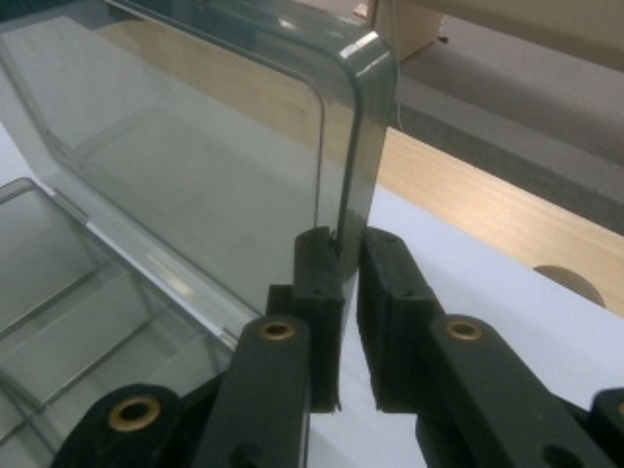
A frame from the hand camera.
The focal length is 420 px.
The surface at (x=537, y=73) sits 1.97 m from the camera.
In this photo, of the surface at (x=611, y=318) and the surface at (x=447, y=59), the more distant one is the surface at (x=447, y=59).
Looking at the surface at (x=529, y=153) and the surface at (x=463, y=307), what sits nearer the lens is the surface at (x=463, y=307).
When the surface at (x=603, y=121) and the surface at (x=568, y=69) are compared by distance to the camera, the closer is the surface at (x=603, y=121).
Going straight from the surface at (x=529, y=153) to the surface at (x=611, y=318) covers 1.48 m.
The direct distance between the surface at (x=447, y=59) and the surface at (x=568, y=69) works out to 0.57 m.
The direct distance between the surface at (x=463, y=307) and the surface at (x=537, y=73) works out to 2.13 m.
